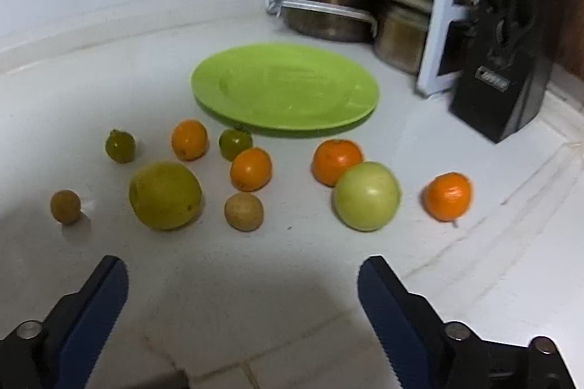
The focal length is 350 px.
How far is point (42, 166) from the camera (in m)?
0.301
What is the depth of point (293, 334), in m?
0.183
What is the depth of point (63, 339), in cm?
6.6
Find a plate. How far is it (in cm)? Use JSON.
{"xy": [286, 88], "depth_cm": 40.4}
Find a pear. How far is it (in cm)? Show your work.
Pixel: (165, 195)
Endpoints: (131, 207), (200, 184)
Size in the image = √((200 − 131)² + (207 − 184)²) = 73 px
Actual size ≈ 4.9 cm
Distance = focal length × actual size / size in the image = 350 × 4.9 / 73 = 23.5 cm
